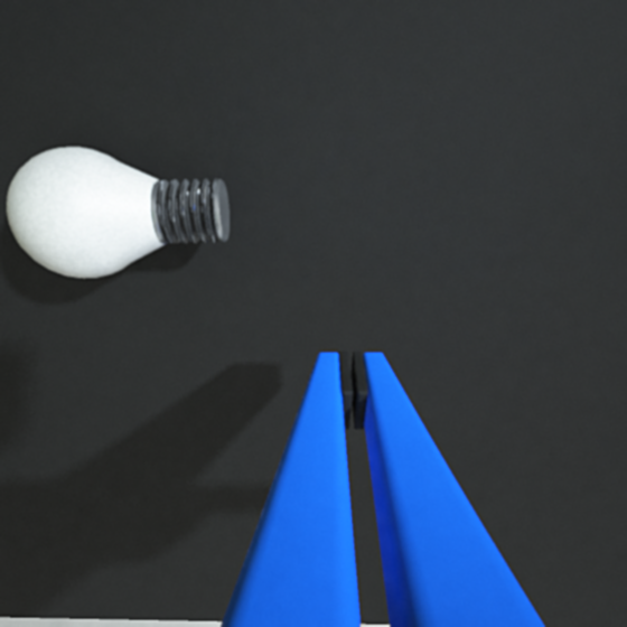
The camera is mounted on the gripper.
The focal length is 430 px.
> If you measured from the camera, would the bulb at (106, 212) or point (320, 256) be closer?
The bulb at (106, 212)
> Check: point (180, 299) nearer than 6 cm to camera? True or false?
False
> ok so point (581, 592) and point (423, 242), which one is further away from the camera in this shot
Point (581, 592)
